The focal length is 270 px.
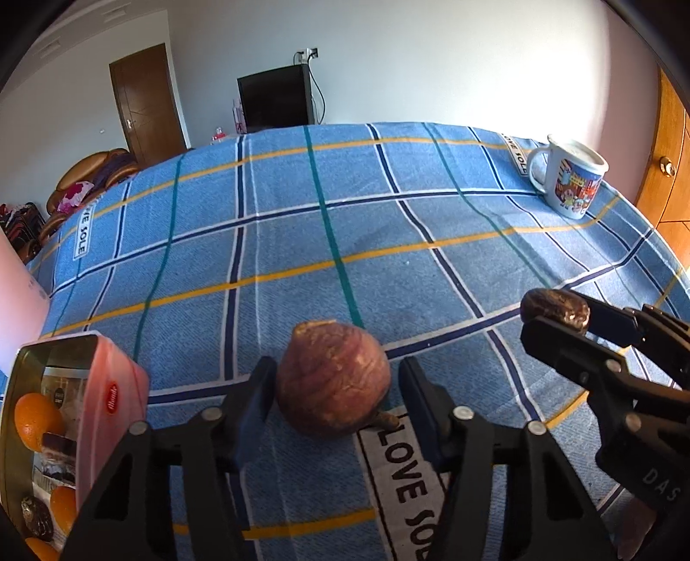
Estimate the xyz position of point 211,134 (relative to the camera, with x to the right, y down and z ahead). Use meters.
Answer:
(-1.549, -1.962, 2.520)

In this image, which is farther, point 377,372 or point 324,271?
point 324,271

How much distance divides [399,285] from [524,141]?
15.21 inches

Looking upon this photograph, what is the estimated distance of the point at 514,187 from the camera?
10.77 inches

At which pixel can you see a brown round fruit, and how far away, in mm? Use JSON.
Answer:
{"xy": [333, 378], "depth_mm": 86}

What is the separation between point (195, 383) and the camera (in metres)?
0.13

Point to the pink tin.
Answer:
(110, 389)

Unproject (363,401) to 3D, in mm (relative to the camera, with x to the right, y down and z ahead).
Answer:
(9, 37, 87)

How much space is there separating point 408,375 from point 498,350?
7.3cm

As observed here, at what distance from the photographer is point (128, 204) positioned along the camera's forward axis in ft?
0.73

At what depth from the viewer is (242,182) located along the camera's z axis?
0.24m

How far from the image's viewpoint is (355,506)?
0.09 meters

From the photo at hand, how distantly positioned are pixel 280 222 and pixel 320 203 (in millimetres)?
43

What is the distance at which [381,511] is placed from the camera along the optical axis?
0.09 metres

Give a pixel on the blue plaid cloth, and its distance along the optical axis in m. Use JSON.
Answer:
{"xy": [388, 216], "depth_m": 0.228}

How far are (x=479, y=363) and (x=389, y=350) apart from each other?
5.3cm

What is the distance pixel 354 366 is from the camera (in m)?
0.09

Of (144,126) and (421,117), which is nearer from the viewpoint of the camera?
(421,117)

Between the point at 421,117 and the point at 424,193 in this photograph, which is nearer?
the point at 424,193

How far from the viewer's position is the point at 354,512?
85 millimetres
